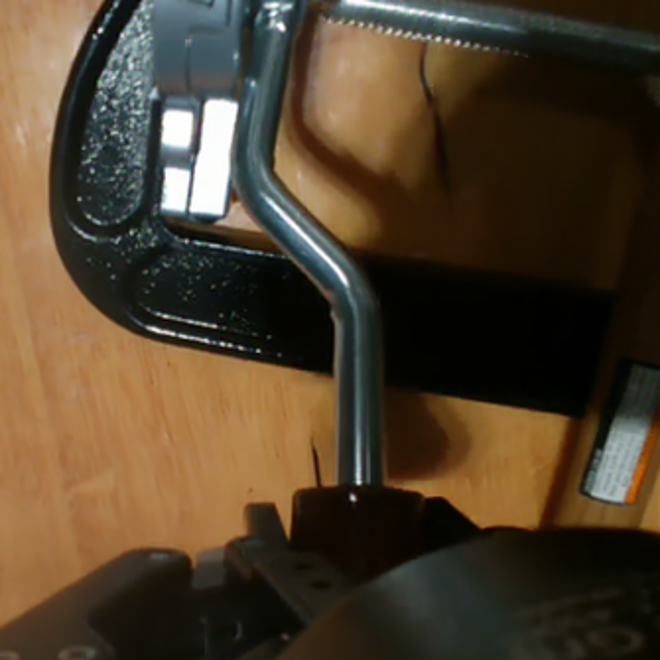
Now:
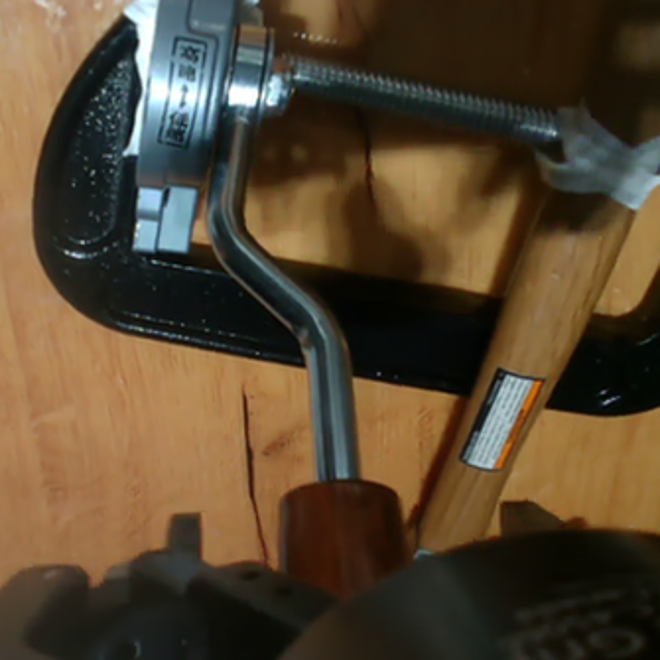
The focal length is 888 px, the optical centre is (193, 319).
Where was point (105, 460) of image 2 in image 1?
[153, 539]
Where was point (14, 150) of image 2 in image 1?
[37, 161]
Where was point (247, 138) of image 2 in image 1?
[282, 49]
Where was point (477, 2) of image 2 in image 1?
out of view
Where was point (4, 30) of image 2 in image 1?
[22, 26]
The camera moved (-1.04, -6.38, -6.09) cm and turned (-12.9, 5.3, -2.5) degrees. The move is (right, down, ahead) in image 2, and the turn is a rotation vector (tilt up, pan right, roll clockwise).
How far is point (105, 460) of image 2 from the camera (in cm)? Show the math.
In image 1: (153, 539)
Lens distortion: small
With the camera's turn undone = (153, 539) rotated by (12.9, -5.3, 2.5) degrees = (67, 332)
Parallax in y = 332 - 460 = -128 px
Pixels from centre = 332 - 319 = 13 px
Depth = (focal length · move down - pixels from centre · move ahead) / parallax = (888 · (-6.38) - 13 · (-6.09)) / (-128) = (-5665.44 - (-79.17)) / (-128) = -5586.27 / (-128) = 43.6 cm
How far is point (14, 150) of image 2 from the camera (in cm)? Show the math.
In image 1: (37, 161)
Lens distortion: small
With the camera's turn undone = (37, 161) rotated by (12.9, -5.3, 2.5) degrees = (-52, -73)
Parallax in y = -73 - 150 = -223 px
Pixels from centre = -73 - 319 = -392 px
Depth = (focal length · move down - pixels from centre · move ahead) / parallax = (888 · (-6.38) - (-392) · (-6.09)) / (-223) = (-5665.44 - 2387.28) / (-223) = -8052.72 / (-223) = 36.1 cm
